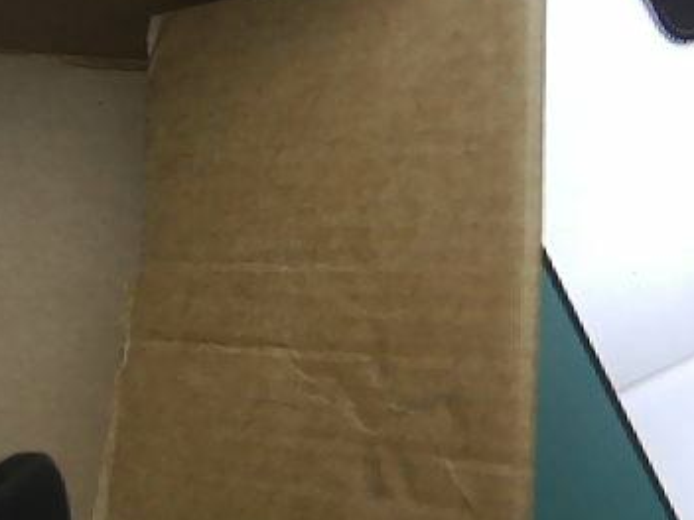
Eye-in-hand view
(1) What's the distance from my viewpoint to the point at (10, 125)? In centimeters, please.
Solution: That's 28.0 cm.
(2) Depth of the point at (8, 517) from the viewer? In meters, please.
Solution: 0.108 m or so.
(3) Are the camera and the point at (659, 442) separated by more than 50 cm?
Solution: no
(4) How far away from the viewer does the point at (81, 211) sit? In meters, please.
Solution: I'd estimate 0.278 m.
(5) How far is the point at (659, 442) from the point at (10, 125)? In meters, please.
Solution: I'd say 0.233 m.
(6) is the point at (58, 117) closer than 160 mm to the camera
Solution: no
